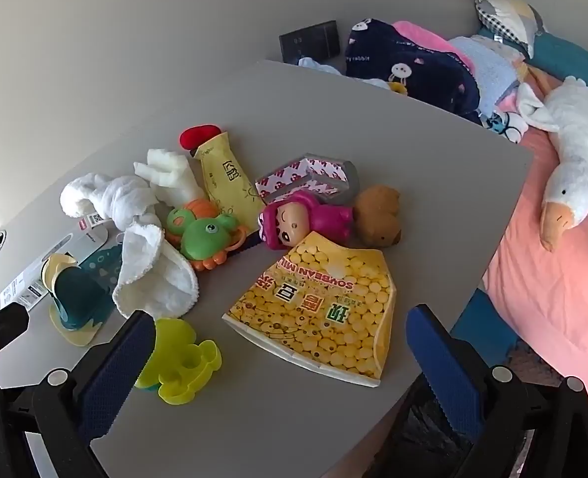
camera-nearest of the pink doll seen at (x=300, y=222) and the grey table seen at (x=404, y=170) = the pink doll
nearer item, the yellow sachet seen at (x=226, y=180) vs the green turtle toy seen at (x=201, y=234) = the green turtle toy
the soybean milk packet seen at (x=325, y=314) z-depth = 18.1 cm
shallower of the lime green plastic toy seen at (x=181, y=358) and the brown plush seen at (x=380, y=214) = the lime green plastic toy
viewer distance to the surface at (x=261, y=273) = 22.1 cm
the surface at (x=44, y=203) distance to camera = 32.3 cm
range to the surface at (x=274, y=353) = 17.4 cm
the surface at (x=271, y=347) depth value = 16.7 cm
